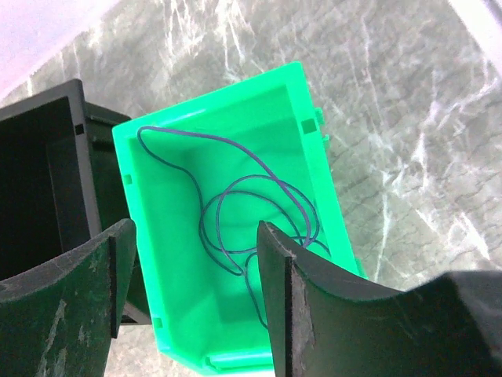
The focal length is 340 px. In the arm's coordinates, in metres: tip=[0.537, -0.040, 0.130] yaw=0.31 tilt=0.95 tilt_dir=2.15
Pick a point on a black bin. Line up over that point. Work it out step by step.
Black bin: pixel (39, 157)
Where the gripper would land: (256, 216)
Offset right in the picture ~ -0.204 m
Offset up in the picture ~ 0.053 m
Picture right, in the arm's axes = (cos(yaw), sin(yaw)) = (cos(0.31), sin(0.31)) = (0.952, 0.305)
Picture up, in the arm's axes = (-sin(yaw), cos(yaw)) = (-0.305, 0.952)
Move = offset right * picture right + offset up * picture up = -0.204 * (0.952, 0.305) + 0.053 * (-0.305, 0.952) = (-0.210, -0.012) m
New position = tip + move = (0.537, -0.040) + (-0.210, -0.012) = (0.327, -0.052) m
Distance to move = sqrt((-0.210)**2 + (-0.012)**2) = 0.210 m
Already lined up (within 0.02 m)? 0.210 >= 0.02, so no
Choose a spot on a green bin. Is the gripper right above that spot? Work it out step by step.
Green bin: pixel (261, 113)
Where the gripper would land: (256, 216)
Offset right in the picture ~ 0.013 m
Offset up in the picture ~ 0.069 m
Picture right, in the arm's axes = (cos(yaw), sin(yaw)) = (cos(0.31), sin(0.31)) = (0.952, 0.305)
Picture up, in the arm's axes = (-sin(yaw), cos(yaw)) = (-0.305, 0.952)
Move = offset right * picture right + offset up * picture up = 0.013 * (0.952, 0.305) + 0.069 * (-0.305, 0.952) = (-0.009, 0.070) m
New position = tip + move = (0.537, -0.040) + (-0.009, 0.070) = (0.528, 0.030) m
Distance to move = sqrt((-0.009)**2 + 0.070**2) = 0.071 m
Lined up (within 0.02 m)? 0.071 >= 0.02, so no
